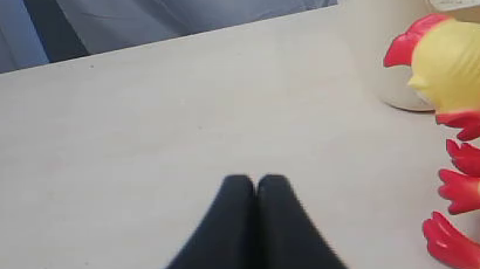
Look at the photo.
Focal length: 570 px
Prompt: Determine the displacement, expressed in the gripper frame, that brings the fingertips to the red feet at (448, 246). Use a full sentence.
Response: Along the gripper's own axes, the red feet at (448, 246) is offset from the fingertips by 10.8 centimeters right, 13.7 centimeters down and 16.5 centimeters forward.

